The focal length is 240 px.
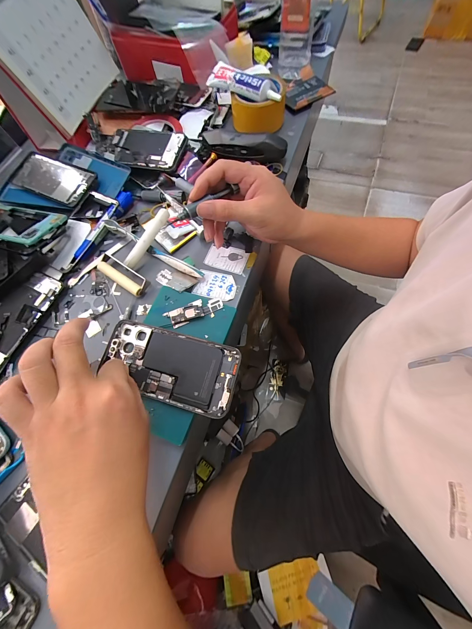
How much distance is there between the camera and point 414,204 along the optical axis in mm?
1219

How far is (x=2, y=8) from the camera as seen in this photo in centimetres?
34.4

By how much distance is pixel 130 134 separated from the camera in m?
0.425

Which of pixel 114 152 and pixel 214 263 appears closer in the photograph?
pixel 214 263

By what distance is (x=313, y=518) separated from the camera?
0.391 meters

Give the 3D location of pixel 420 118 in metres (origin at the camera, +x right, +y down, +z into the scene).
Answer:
(1.091, -1.157, 1.423)

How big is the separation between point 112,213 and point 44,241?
102 millimetres

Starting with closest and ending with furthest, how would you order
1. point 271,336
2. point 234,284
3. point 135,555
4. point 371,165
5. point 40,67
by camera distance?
point 135,555 < point 234,284 < point 40,67 < point 271,336 < point 371,165

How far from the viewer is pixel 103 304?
1.113 feet

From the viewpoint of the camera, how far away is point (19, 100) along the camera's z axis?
0.406 metres

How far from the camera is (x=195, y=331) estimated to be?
0.294 meters

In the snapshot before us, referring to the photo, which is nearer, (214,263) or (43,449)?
(43,449)

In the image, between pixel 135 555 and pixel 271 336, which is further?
pixel 271 336

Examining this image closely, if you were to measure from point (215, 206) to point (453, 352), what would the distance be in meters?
0.263

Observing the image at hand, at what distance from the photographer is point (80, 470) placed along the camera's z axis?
6.54 inches

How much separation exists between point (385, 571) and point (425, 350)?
494 millimetres

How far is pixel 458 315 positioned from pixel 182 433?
0.905 feet

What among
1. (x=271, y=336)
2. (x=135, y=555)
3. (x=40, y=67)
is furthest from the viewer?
(x=271, y=336)

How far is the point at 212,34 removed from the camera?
431 millimetres

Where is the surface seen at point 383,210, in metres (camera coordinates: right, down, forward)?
(0.756, -0.534, 1.235)

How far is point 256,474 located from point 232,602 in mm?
548

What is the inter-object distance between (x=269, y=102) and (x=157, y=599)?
590mm

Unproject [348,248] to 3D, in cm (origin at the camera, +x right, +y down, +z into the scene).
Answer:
(17.2, -10.0, 36.6)
